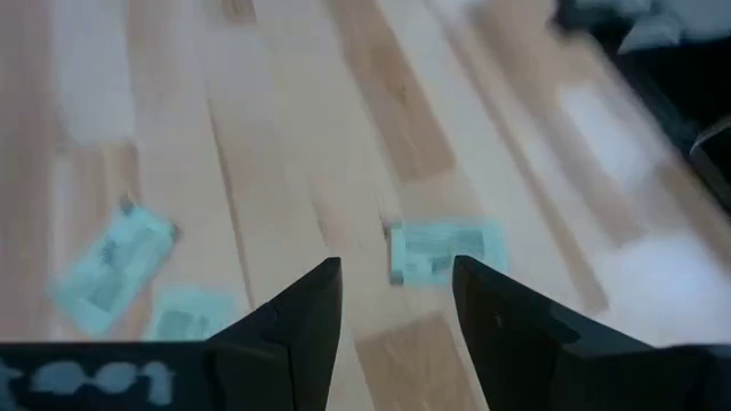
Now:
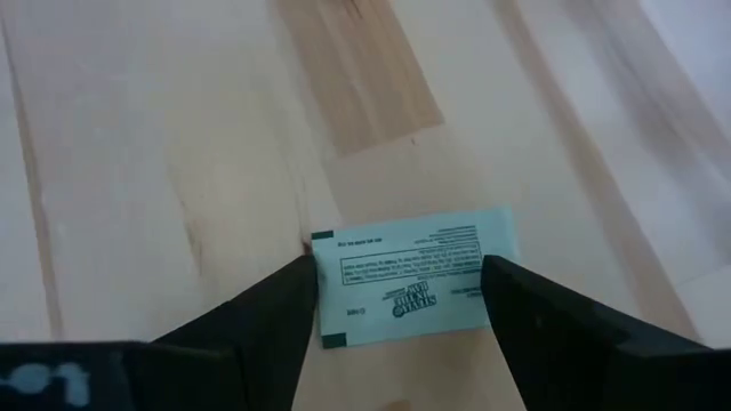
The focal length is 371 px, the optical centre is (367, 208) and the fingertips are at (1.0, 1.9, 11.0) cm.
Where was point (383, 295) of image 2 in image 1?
[427, 259]
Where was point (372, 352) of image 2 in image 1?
[418, 290]
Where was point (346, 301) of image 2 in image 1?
[406, 259]
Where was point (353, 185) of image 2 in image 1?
[410, 200]
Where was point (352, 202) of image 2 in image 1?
[410, 209]
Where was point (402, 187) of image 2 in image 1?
[437, 203]
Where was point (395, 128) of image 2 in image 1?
[432, 170]
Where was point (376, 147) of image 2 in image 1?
[422, 180]
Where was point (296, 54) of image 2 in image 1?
[376, 127]
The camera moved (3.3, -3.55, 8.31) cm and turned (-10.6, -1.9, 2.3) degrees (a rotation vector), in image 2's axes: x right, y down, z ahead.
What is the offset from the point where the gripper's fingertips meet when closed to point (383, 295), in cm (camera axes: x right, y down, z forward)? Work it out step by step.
In image 1: (427, 259)
Lens distortion: small
With the camera's turn undone = (427, 259) rotated by (10.6, 1.9, -2.3) degrees = (440, 187)
Shift in y = 187 - 295 = -108 px
Pixels from centre = 187 - 208 = -21 px
Depth = (focal length × move down - pixels from centre × move ahead) / shift = (371 × (-3.55) - (-21) × 8.31) / (-108) = (-1317.05 - (-174.51)) / (-108) = -1142.54 / (-108) = 10.6 cm
Right of the camera = (x - centre x) × depth / focal length = (383 - 367) × 10.6 / 371 = 0.5 cm
Down from the camera = (y - centre y) × depth / focal length = (295 - 208) × 10.6 / 371 = 2.5 cm
From the fingertips = (right, down, depth) - fingertips = (0.5, 2.5, 10.6) - (1.0, 1.9, 11.0) = (-0.5, 0.6, -0.4) cm
Between the fingers? yes
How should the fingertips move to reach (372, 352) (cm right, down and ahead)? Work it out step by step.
In image 1: (418, 290)
Lens distortion: small
With the camera's turn undone = (418, 290) rotated by (10.6, 1.9, -2.3) degrees = (431, 218)
Shift in y = 218 - 352 = -134 px
Pixels from centre = 218 - 208 = 10 px
Depth = (focal length × move down - pixels from centre × move ahead) / shift = (371 × (-3.55) - 10 × 8.31) / (-134) = (-1317.05 - 83.1) / (-134) = -1400.15 / (-134) = 10.4 cm
Right of the camera = (x - centre x) × depth / focal length = (372 - 367) × 10.4 / 371 = 0.1 cm
Down from the camera = (y - centre y) × depth / focal length = (352 - 208) × 10.4 / 371 = 4.0 cm
From the fingertips = (right, down, depth) - fingertips = (0.1, 4.0, 10.4) - (1.0, 1.9, 11.0) = (-0.9, 2.1, -0.6) cm
Between the fingers? no
